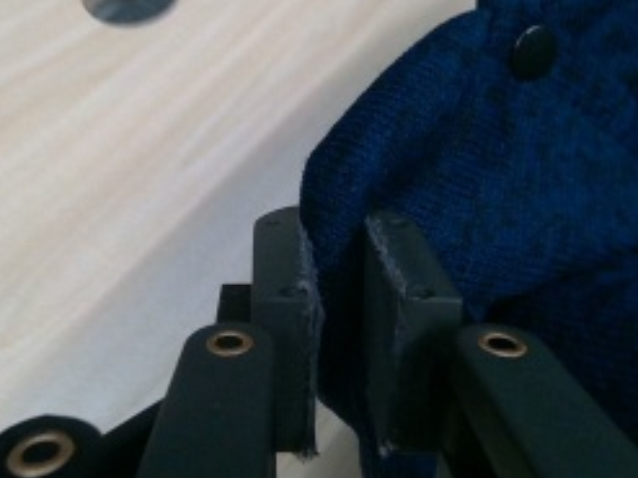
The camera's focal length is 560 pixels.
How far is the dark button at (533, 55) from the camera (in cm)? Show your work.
Physical size ≈ 1.1 cm
Edges: (533, 27), (533, 78)
Apparent size = 78 − 27 = 51 px
Depth = focal length × physical size ÷ apparent size = 560 × 1.1 ÷ 51 = 12.1 cm
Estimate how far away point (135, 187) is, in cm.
23.5
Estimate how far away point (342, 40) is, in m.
0.28
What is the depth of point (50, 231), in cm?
22.4
